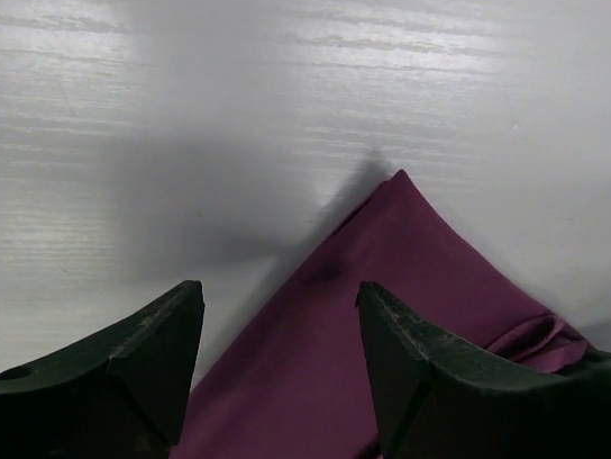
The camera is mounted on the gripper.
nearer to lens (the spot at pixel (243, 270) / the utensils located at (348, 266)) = utensils not visible
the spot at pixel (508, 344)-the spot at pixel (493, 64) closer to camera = the spot at pixel (493, 64)
